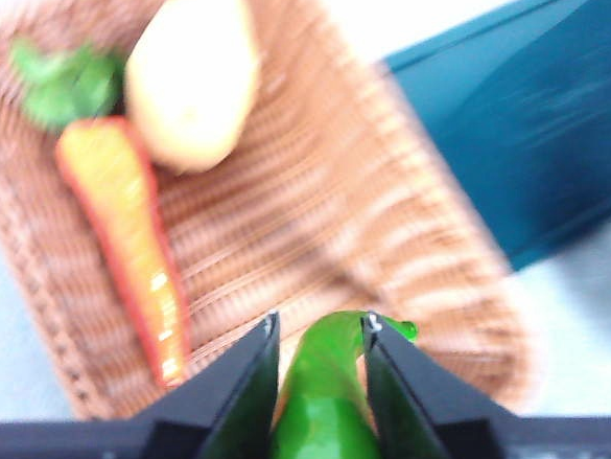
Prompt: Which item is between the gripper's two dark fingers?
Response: A shiny green item

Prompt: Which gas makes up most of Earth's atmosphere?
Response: Nitrogen makes up most of Earth's atmosphere.

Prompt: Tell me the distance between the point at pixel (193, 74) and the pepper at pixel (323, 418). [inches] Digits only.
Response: 8.2

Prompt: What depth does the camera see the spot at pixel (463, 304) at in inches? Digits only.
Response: 9.6

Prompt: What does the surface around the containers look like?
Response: A pale, whitish-grey surface

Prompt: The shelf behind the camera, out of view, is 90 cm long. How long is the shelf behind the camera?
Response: The shelf behind the camera is 90 cm long.

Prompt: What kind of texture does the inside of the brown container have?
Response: Ridged, like woven wicker

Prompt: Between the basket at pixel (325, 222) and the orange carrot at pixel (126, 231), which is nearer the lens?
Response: orange carrot

